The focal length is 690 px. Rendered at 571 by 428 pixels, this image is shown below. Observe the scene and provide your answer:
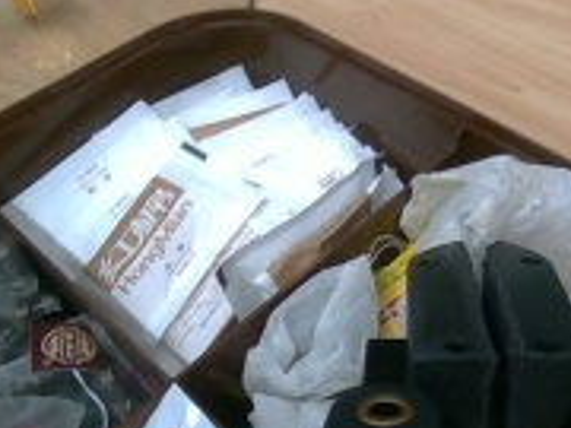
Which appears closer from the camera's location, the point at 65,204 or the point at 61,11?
the point at 65,204

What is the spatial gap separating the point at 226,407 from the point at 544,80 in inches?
9.10

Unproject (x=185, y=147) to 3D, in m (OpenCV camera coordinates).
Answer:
(-0.035, -0.024, 0.268)

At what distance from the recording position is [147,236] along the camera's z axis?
0.250 m

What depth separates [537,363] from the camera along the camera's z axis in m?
0.073

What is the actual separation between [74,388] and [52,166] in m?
0.108

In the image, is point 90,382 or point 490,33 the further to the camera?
point 490,33

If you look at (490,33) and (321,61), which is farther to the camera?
(490,33)

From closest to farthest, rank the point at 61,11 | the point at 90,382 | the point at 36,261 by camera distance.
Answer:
the point at 90,382 → the point at 36,261 → the point at 61,11

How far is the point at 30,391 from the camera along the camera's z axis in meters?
0.199

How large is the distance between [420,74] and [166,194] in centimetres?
15.4

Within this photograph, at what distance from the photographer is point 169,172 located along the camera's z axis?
0.863ft

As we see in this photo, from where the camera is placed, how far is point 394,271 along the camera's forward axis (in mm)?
221

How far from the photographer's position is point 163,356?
0.225m

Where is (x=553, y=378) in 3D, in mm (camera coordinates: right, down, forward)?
(30, 19, 73)

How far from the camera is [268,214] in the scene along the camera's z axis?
0.780ft

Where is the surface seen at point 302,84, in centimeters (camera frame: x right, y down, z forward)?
(0.8, -5.3, 29.2)

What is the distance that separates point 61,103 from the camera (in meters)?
0.274

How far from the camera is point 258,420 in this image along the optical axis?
0.572ft

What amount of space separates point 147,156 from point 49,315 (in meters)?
0.073

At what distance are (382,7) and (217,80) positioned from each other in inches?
5.32

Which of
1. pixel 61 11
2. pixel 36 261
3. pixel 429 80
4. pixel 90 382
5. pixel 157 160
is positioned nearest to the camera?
pixel 90 382

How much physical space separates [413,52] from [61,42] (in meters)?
0.193
